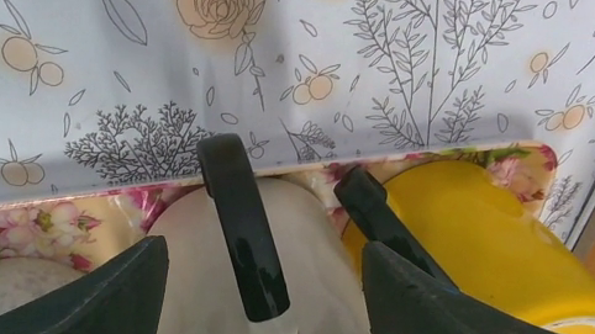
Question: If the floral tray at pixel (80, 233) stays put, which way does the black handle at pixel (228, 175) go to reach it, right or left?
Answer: left

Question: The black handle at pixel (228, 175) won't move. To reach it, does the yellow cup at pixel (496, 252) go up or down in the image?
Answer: up

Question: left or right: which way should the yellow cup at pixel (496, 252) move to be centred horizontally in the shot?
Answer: left

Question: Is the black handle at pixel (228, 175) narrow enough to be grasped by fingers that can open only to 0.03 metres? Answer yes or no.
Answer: yes

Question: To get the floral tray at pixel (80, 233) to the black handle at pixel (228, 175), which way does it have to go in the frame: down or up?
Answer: up

